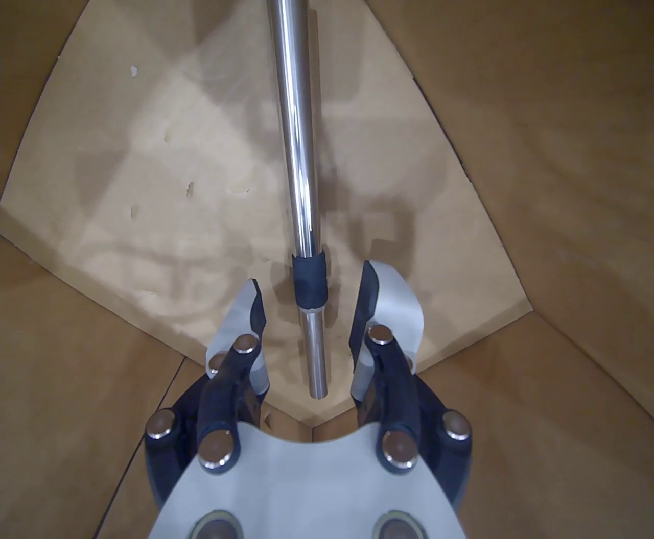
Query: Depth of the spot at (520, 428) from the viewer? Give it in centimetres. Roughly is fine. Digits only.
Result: 14
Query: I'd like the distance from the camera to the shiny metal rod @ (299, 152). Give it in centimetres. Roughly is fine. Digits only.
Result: 10
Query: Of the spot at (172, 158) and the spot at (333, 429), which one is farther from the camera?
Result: spot at (333, 429)
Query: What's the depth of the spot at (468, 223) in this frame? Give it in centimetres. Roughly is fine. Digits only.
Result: 14
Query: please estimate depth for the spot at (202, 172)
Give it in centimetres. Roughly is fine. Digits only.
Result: 12
